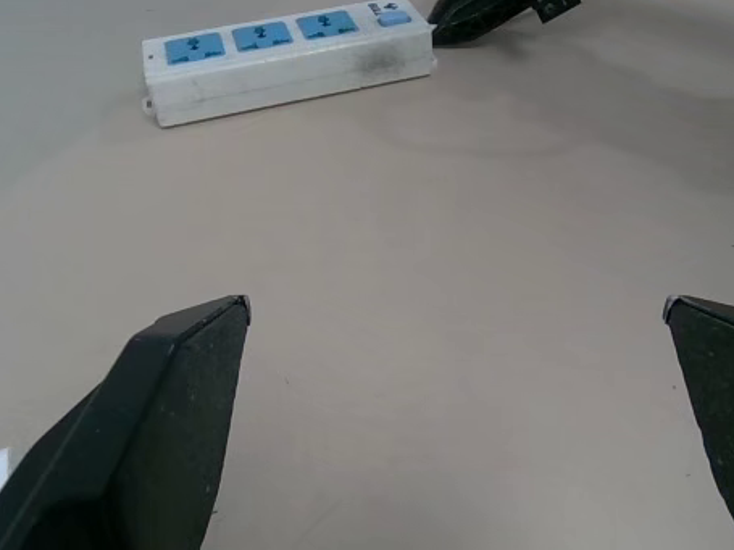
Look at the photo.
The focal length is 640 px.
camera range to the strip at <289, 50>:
0.37 meters
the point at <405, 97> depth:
0.38 meters
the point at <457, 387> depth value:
0.24 meters
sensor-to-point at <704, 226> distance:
0.29 meters
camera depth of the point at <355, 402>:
0.24 meters
